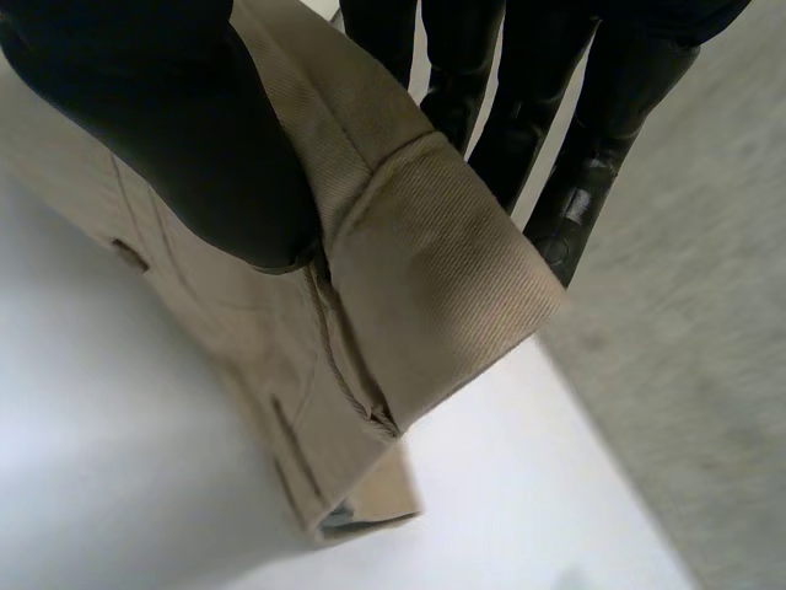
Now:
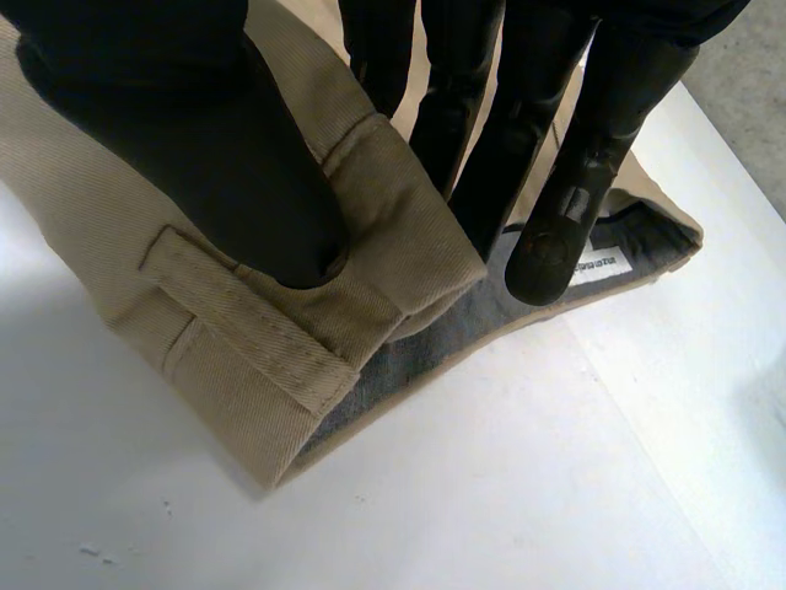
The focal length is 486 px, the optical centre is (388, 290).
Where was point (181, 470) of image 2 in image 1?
out of view
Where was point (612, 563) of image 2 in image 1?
out of view
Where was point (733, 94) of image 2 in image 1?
[555, 326]
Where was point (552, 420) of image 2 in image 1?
out of view
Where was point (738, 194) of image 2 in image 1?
[548, 423]
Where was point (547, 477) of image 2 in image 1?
out of view
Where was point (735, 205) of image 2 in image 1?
[540, 437]
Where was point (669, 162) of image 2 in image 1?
[471, 409]
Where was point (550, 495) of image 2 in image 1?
out of view
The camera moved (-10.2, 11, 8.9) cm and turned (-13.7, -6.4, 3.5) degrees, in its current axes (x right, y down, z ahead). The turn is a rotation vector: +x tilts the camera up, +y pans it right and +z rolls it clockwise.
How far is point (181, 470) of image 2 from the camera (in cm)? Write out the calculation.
In image 1: out of view, so can't triangulate
Depth by eye ≈ 11.9 cm
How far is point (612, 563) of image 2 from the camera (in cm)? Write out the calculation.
In image 1: out of view, so can't triangulate
Depth by eye ≈ 18.2 cm
